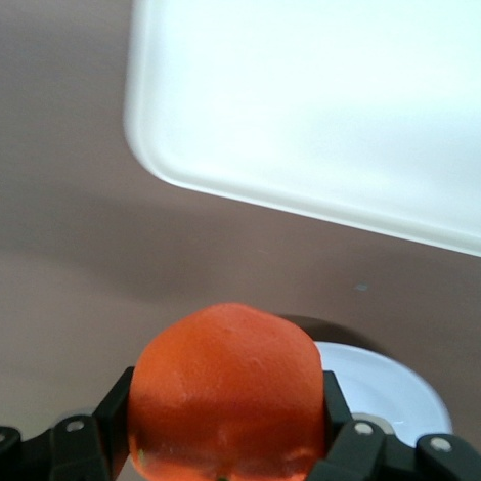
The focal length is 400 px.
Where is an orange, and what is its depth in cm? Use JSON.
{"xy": [225, 413], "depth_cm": 11.9}
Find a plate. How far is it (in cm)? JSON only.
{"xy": [380, 388], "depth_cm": 29.4}
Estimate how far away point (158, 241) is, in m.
0.276
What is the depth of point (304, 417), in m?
0.123
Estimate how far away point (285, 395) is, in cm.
12.3
